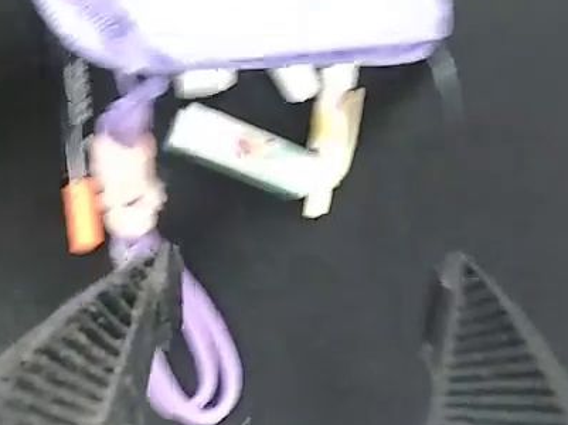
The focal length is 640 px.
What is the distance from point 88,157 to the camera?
0.247m

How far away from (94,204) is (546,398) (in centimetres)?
18.7

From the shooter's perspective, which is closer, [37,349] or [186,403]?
[37,349]

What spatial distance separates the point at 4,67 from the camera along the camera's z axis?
240 mm

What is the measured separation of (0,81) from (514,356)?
212 mm

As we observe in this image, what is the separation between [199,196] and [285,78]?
66 millimetres

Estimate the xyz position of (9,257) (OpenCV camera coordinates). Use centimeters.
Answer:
(-10.2, 1.7, 23.5)

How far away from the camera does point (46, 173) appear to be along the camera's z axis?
24.2cm

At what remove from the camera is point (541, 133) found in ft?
1.074

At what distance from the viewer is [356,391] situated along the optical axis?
27.9cm

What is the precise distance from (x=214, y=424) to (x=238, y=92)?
135mm

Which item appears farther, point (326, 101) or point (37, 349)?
point (326, 101)

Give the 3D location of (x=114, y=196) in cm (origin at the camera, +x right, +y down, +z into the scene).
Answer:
(-6.5, -0.6, 24.0)

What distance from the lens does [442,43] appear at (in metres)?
0.313

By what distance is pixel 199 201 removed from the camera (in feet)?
0.861

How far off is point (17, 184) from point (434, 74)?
0.640 feet

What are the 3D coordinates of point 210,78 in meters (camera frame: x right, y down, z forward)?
(-0.030, -0.056, 0.262)

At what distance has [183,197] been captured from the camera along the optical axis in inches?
10.24

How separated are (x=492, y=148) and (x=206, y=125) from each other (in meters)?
0.143

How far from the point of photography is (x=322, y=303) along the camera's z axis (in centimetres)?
27.7

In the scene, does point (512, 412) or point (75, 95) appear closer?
point (512, 412)
